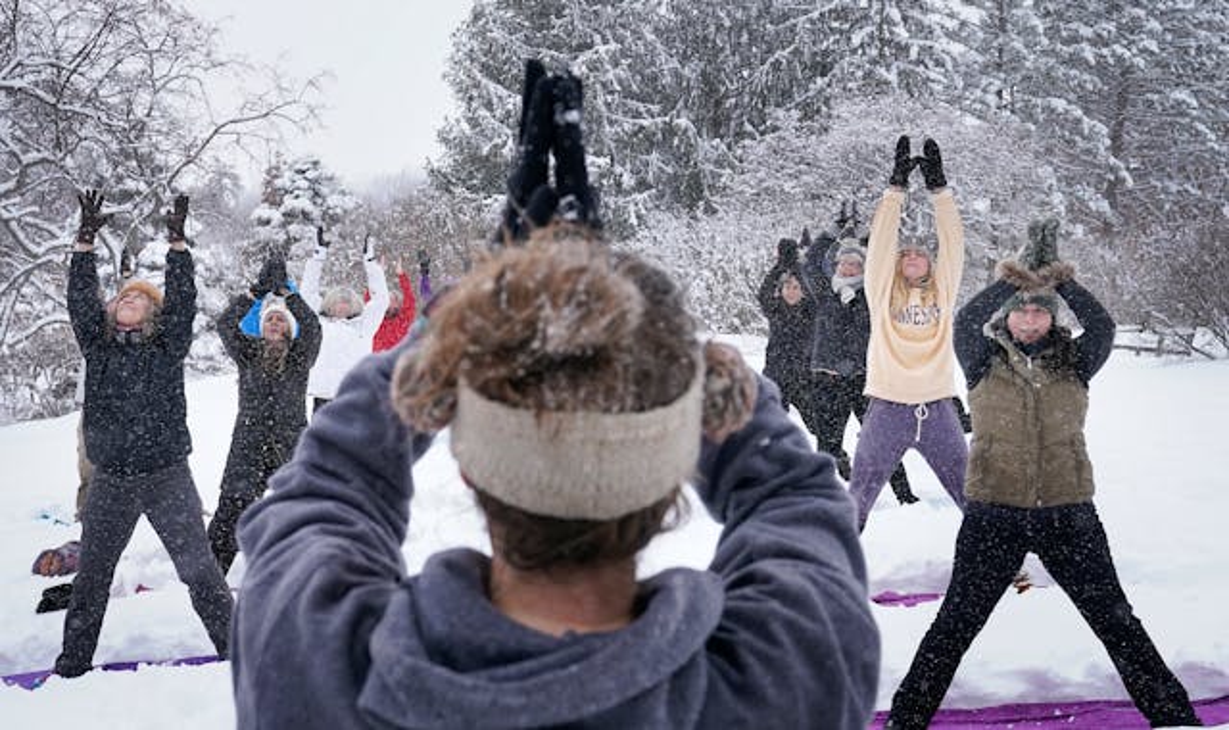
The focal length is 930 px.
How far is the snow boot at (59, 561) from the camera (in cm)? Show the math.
Endpoints: (31, 572), (79, 554)
Real span ≈ 28.0 cm
Span in pixels = √((79 − 31)² + (572 − 554)²) = 51 px
Depth = focal length × real span / span in pixels = 930 × 28.0 / 51 = 510.6 cm
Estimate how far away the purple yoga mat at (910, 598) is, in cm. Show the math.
Endpoints: (872, 598), (939, 600)
Real span ≈ 31.6 cm
Span in pixels = √((939 − 872)² + (600 − 598)²) = 67 px
Depth = focal length × real span / span in pixels = 930 × 31.6 / 67 = 438.6 cm
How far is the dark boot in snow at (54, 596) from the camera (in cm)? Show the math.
Endpoints: (35, 612), (72, 583)
Real span ≈ 22.5 cm
Span in pixels = √((72 − 35)² + (612 − 583)²) = 47 px
Depth = focal length × real span / span in pixels = 930 × 22.5 / 47 = 445.2 cm
